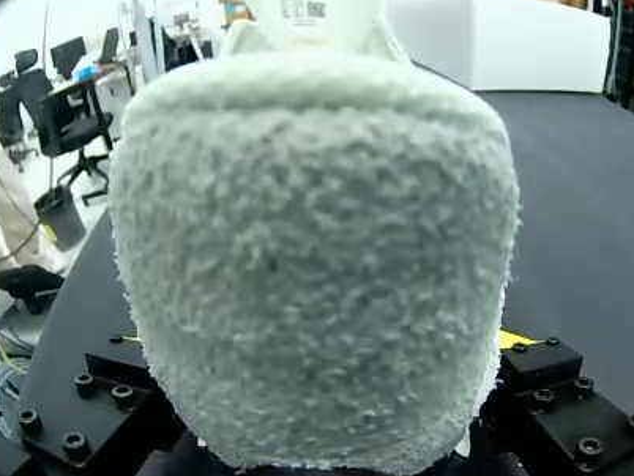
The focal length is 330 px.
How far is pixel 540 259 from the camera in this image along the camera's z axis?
150 millimetres

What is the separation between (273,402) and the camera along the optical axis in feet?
0.158

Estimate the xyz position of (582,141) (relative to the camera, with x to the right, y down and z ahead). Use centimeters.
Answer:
(27.5, -9.4, 25.4)

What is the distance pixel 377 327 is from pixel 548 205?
0.667 ft

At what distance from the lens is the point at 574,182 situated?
20.1 cm

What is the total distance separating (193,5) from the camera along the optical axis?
335.5 centimetres

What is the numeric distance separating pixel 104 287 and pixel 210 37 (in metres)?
4.512

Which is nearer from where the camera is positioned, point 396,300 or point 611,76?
point 396,300

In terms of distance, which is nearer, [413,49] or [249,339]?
[249,339]

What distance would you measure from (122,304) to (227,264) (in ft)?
0.503

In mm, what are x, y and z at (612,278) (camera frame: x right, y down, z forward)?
(160, 27, 129)

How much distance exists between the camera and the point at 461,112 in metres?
0.039

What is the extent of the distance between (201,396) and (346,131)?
50 millimetres

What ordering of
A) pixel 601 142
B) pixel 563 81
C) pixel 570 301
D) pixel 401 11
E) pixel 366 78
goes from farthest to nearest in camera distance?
pixel 401 11, pixel 563 81, pixel 601 142, pixel 570 301, pixel 366 78

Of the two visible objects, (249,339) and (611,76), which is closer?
(249,339)

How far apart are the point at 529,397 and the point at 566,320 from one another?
0.090m

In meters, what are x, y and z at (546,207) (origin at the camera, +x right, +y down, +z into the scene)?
(0.151, -0.017, 0.183)

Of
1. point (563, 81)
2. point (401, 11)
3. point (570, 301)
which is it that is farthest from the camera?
point (401, 11)

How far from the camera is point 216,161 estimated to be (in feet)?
0.127

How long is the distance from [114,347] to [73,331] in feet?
0.360

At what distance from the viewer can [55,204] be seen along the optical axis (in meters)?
1.292

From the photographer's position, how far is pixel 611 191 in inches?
7.33

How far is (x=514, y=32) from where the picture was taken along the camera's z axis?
32.2 cm
